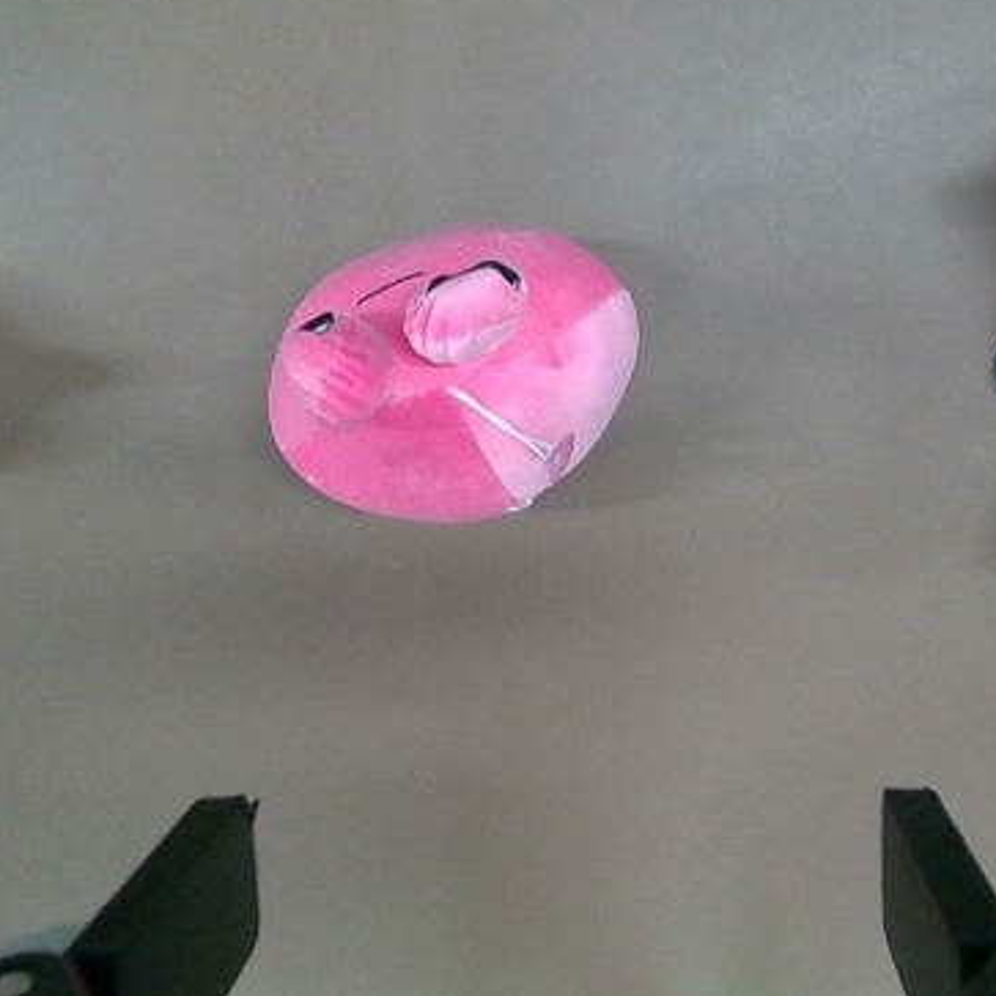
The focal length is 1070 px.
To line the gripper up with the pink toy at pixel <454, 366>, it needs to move 0.07 meters to the left.
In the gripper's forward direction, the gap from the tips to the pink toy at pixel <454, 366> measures 0.31 meters.
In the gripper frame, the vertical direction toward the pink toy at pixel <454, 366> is up.
